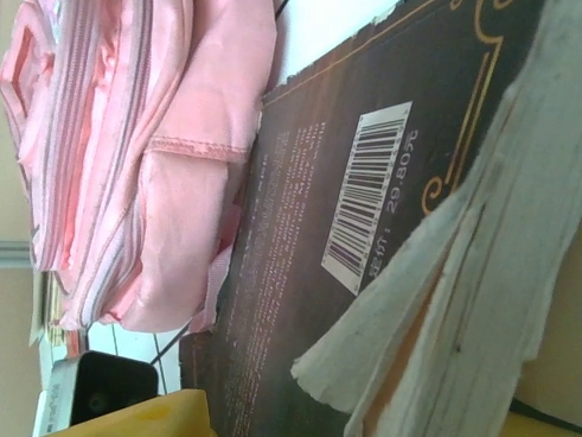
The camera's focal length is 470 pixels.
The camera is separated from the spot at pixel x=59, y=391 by 20.2 cm.
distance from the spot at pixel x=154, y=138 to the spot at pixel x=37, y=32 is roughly 32.9 cm
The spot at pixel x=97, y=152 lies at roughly 26.0 cm from the camera.
